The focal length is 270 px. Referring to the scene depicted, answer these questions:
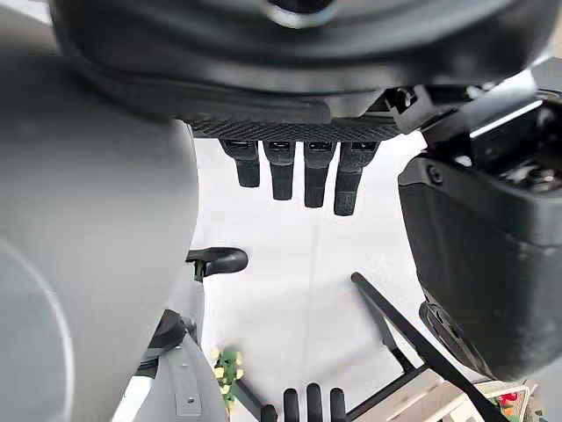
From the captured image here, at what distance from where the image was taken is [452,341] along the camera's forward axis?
0.261 ft

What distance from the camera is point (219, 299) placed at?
675 millimetres

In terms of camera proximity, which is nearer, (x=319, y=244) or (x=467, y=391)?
(x=467, y=391)

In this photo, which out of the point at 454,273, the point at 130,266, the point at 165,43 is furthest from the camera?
the point at 130,266

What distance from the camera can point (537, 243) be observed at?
0.05 metres

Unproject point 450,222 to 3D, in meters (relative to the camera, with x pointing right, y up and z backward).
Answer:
(0.035, -0.001, -0.060)

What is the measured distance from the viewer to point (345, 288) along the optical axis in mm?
733

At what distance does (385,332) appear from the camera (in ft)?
2.53

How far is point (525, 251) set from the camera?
0.05 meters

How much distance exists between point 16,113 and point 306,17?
0.07m

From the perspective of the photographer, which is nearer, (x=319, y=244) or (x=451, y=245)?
(x=451, y=245)

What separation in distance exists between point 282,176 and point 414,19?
0.389ft

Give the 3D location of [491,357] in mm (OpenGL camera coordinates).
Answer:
(49, -34, -67)

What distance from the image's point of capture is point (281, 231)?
0.67 metres

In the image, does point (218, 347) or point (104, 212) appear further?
point (218, 347)

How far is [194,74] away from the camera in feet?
0.16

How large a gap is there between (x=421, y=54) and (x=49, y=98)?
8.1 centimetres

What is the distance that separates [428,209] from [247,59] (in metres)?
0.05

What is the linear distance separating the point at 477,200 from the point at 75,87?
0.315 ft

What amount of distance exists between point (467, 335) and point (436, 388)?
504 mm

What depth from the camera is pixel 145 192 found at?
8.8cm

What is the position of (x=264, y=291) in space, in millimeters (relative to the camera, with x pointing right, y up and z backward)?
(-79, -184, -694)

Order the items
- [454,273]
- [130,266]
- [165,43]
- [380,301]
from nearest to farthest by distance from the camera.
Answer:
[165,43]
[454,273]
[130,266]
[380,301]
